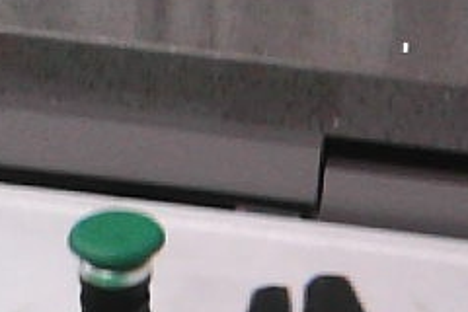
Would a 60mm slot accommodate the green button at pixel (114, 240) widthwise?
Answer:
yes
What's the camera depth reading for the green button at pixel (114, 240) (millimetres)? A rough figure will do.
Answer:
381mm
